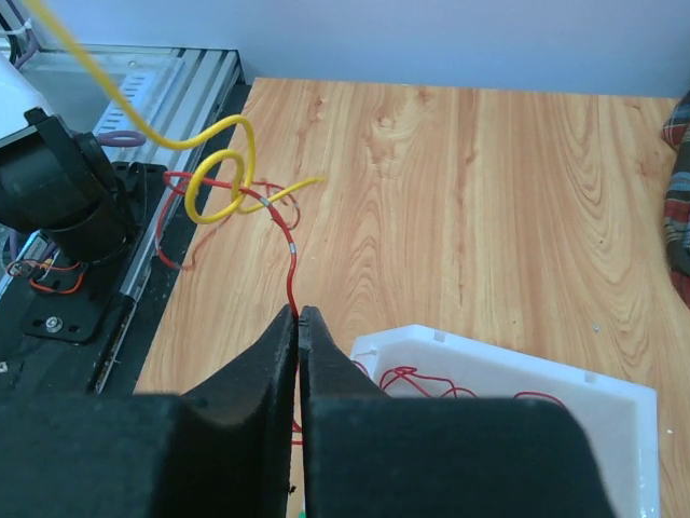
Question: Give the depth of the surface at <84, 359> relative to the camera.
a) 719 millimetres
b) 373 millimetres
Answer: b

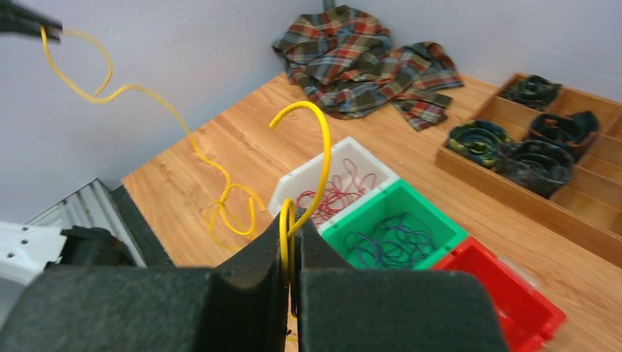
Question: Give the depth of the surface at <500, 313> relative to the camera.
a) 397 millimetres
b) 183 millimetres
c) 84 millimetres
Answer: a

